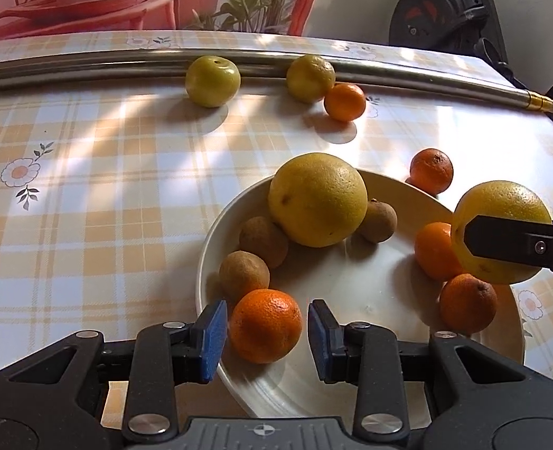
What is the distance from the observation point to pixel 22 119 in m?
0.276

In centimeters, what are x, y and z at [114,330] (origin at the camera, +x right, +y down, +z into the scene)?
(-8.2, 5.4, 18.6)

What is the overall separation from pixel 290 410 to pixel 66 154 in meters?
0.231

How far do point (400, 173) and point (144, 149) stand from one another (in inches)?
8.24

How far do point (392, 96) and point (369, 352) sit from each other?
0.390 metres

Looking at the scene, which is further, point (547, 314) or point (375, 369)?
point (547, 314)

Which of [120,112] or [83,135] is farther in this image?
[120,112]

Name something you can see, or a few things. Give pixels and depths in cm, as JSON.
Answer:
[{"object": "mandarin", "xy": [431, 171], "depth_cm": 29.4}, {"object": "big yellow citrus", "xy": [318, 199], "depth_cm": 20.8}, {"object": "long metal pole", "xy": [62, 68], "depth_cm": 30.4}, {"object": "exercise bike", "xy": [458, 5], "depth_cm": 105.6}, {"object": "cream bowl", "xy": [357, 279], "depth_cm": 23.5}]

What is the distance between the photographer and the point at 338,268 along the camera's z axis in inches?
9.34

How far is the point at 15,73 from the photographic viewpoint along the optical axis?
28.8cm

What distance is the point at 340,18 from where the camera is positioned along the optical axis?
1.437 metres

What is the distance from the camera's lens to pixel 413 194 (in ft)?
0.874

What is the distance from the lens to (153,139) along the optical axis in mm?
289

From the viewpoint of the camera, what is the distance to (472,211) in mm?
175

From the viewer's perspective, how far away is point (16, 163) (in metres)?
0.243

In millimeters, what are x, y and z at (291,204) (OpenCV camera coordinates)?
(8, -11, 211)

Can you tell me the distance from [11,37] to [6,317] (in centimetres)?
52.3

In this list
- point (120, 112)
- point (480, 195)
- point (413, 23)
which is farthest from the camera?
point (413, 23)
